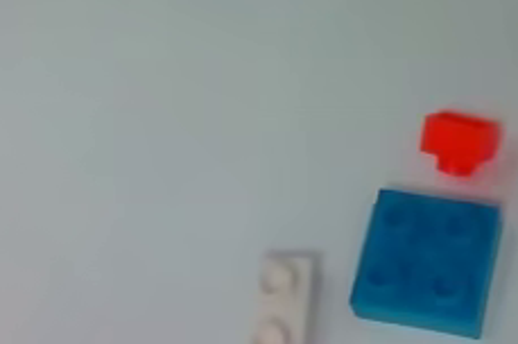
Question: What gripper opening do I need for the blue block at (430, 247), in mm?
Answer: Roughly 31 mm

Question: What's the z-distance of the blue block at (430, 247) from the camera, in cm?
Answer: Roughly 32.8 cm

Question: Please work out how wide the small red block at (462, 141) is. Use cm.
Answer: Roughly 1.9 cm

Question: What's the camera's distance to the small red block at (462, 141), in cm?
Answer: Roughly 33.9 cm

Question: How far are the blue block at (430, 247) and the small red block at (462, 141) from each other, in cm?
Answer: Roughly 2.8 cm

